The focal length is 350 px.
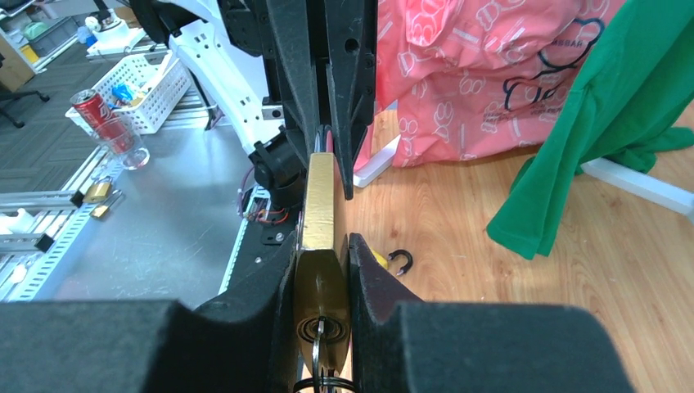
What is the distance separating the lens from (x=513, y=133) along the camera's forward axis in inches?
24.00

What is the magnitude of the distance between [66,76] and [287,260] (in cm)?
433.0

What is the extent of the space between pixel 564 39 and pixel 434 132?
212 mm

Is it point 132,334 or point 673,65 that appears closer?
point 132,334

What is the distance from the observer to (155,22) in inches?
18.07

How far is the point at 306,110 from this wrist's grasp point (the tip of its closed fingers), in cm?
7.4

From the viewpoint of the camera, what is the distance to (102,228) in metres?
0.677

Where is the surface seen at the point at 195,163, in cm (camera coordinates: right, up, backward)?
(-32.5, 6.8, -77.0)

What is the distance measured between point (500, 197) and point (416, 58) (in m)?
0.276

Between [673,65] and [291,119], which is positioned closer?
[291,119]

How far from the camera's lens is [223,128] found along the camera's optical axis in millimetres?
845

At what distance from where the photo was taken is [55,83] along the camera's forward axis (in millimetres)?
3284

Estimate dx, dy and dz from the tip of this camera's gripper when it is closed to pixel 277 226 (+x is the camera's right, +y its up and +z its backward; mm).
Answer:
(-109, -36, -461)

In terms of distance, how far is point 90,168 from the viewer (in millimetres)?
820

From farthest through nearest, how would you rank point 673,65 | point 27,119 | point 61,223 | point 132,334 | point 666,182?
point 27,119, point 61,223, point 666,182, point 673,65, point 132,334

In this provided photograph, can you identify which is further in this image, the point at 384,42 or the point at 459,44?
the point at 384,42

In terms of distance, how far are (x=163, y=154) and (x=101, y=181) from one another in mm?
138

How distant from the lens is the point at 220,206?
670mm

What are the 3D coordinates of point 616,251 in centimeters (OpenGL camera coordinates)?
(38.8, -8.1, -49.5)

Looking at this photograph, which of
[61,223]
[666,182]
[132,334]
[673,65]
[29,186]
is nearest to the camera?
[132,334]

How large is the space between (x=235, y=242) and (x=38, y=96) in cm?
369.2

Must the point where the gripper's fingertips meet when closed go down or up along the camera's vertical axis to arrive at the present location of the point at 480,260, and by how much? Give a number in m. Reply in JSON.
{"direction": "down", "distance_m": 0.078}

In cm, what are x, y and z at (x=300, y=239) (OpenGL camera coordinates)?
(-1.1, -1.2, -9.4)

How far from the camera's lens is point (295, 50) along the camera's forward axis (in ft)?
0.612

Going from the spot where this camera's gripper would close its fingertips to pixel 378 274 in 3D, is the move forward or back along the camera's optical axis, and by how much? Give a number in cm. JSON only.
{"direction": "back", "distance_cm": 5.3}

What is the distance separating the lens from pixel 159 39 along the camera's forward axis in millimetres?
480

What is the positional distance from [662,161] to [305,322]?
0.740 m
